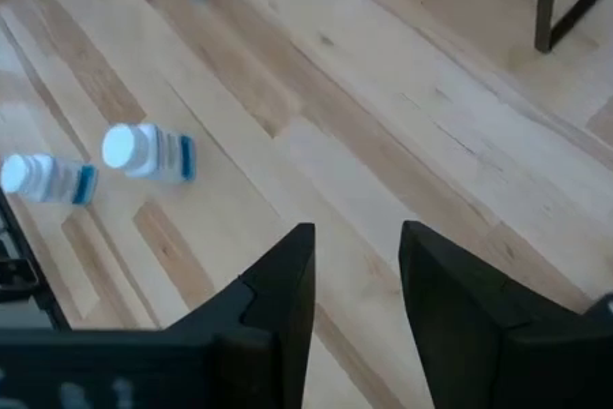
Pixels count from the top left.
Question: Any idea how wide the white bottle at 49,179 is? Roughly is fine. Reply in plain English.
Answer: Something like 5 cm.

Question: Verify: width of the cap at 126,145 > 9 cm? (yes/no)
Answer: no

Question: How far back from the lens is the cap at 126,145? Roughly is fine. Reply in plain English.
Answer: It's roughly 38 cm from the lens.

Question: Any idea how far the cap at 126,145 is from the white bottle at 49,179? Roughly is fine. Reply in plain English.
Answer: Roughly 14 cm in a straight line.

